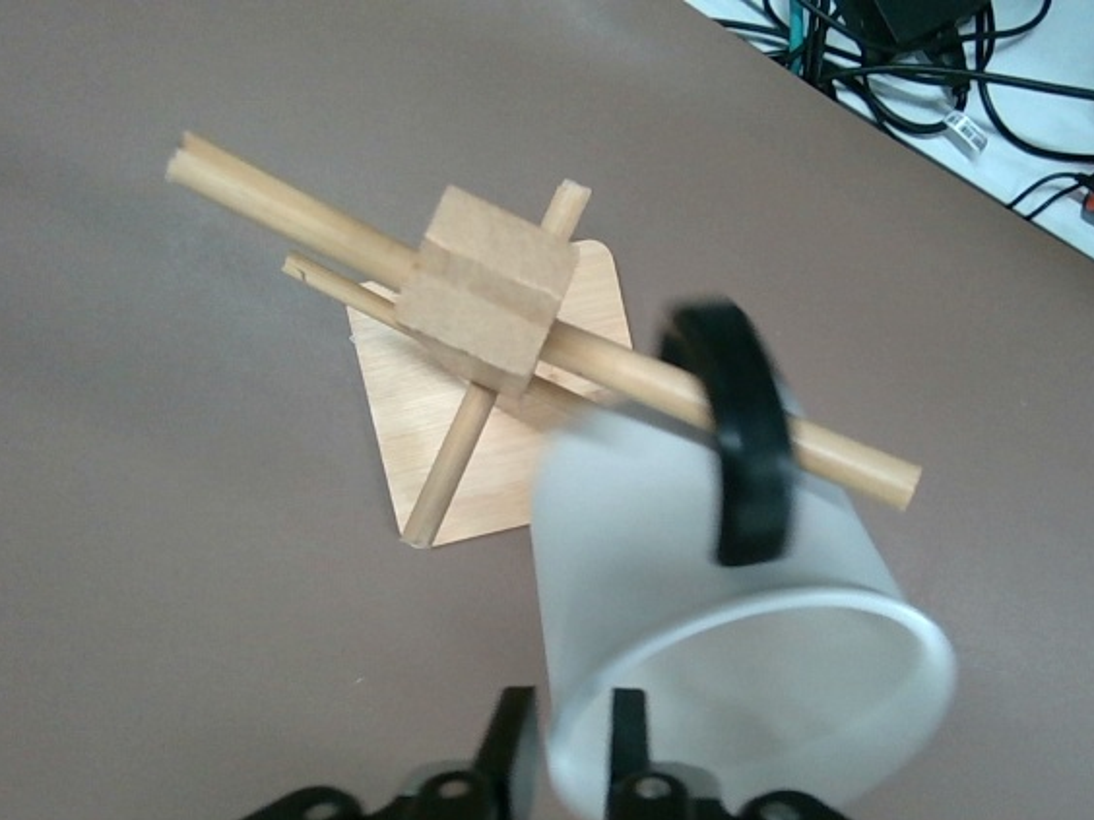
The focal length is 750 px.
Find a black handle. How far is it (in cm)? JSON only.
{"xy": [710, 340], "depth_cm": 15.0}
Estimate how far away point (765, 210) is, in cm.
47.9
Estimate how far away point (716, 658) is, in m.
0.223
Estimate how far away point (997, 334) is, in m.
0.505
